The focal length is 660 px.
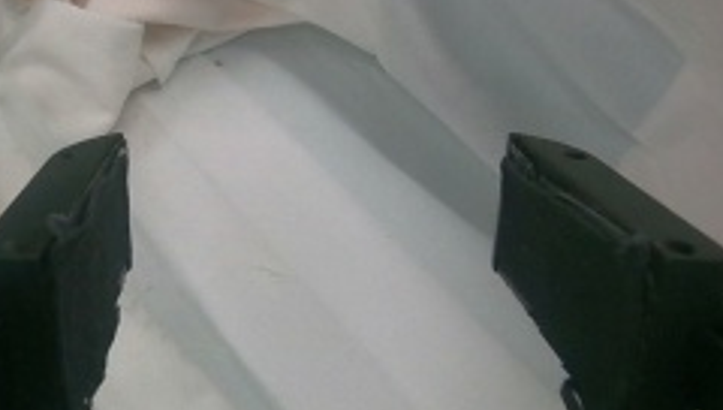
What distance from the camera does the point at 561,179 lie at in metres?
0.090

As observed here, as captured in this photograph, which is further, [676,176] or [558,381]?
[558,381]

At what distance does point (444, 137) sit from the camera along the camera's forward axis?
0.838ft

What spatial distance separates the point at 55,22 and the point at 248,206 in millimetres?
97

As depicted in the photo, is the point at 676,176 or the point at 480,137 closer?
the point at 676,176

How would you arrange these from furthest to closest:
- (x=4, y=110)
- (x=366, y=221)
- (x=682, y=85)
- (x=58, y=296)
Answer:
(x=366, y=221)
(x=4, y=110)
(x=682, y=85)
(x=58, y=296)

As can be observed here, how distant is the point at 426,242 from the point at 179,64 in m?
0.125

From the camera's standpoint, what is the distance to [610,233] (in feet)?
0.259

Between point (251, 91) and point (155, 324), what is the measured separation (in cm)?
10.3

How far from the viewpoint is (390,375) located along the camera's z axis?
208mm

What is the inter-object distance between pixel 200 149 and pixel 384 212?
0.240ft

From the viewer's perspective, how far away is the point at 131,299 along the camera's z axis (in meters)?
0.210

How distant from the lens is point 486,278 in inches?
8.99

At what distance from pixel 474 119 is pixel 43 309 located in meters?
0.173

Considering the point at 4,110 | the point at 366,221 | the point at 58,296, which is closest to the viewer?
the point at 58,296

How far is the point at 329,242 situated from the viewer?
230mm

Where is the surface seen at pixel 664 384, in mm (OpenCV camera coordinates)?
(32, 19, 78)

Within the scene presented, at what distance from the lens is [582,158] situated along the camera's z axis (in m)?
0.096

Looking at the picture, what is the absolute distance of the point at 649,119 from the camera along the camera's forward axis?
0.185 m

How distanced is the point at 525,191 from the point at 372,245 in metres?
0.139

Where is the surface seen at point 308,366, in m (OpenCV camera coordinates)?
(-0.017, 0.049, 0.206)

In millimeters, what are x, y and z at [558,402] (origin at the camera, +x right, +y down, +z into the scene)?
(56, 57, 209)

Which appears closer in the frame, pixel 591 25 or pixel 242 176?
pixel 591 25
